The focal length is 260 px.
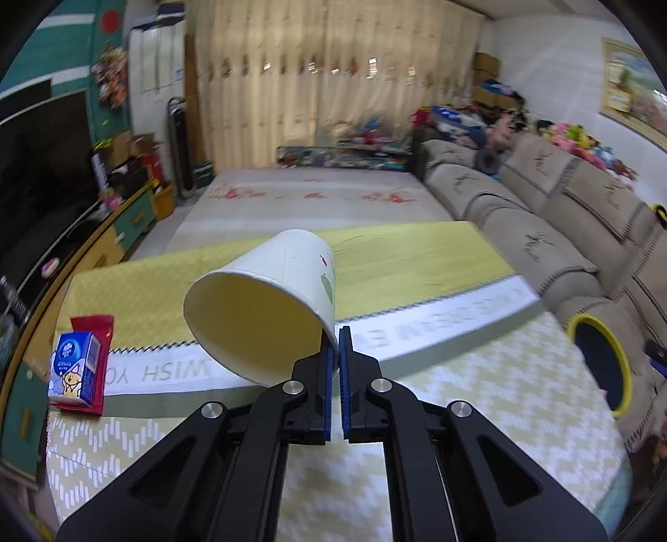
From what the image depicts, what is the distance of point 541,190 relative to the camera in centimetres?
129.5

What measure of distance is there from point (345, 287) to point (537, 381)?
0.236 meters

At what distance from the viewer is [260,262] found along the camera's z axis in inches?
4.17

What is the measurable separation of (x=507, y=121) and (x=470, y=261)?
92.42 inches

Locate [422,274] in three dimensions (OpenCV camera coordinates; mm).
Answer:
(106, -1, 286)

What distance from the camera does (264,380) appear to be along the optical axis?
140 mm

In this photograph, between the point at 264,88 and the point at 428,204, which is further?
the point at 264,88

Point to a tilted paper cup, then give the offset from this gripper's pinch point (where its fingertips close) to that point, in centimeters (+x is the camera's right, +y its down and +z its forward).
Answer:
[267,309], offset (-3.8, -1.5, 1.7)

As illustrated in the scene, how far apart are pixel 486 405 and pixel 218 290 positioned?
0.743 ft

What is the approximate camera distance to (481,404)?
17.4cm

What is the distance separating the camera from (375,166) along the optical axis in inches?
87.84

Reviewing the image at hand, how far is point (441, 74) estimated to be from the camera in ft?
6.246

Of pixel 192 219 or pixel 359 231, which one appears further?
pixel 192 219

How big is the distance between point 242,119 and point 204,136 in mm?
437

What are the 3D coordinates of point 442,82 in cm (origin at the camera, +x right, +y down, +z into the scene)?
(118.9, -206.4, 197.1)

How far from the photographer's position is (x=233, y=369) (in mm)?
139

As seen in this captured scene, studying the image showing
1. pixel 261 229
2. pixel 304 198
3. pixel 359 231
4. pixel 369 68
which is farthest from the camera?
pixel 369 68

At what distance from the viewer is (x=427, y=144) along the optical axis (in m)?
1.873
